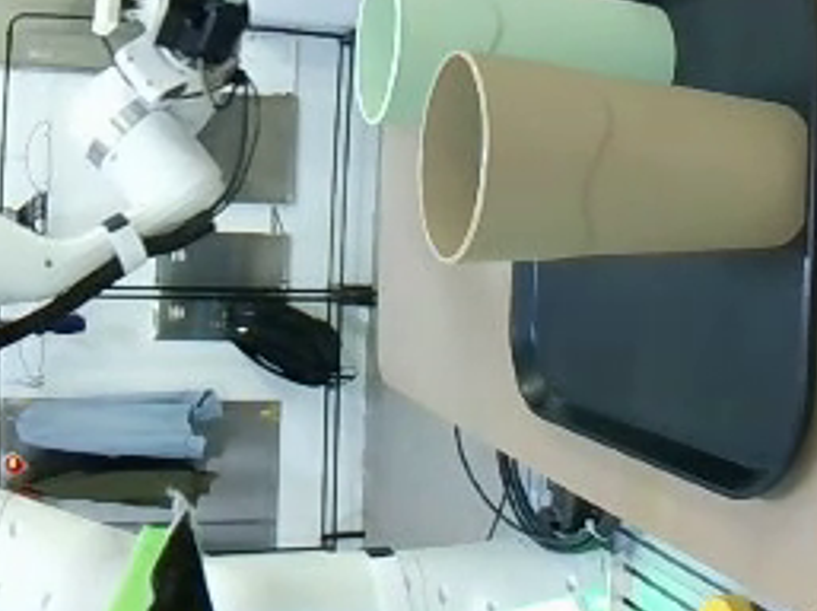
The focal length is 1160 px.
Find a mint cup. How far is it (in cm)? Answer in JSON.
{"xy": [421, 17], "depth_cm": 54.4}
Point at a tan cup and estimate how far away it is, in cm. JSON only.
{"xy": [542, 160], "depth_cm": 43.1}
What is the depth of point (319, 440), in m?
4.362
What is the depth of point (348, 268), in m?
4.375
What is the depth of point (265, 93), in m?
4.275
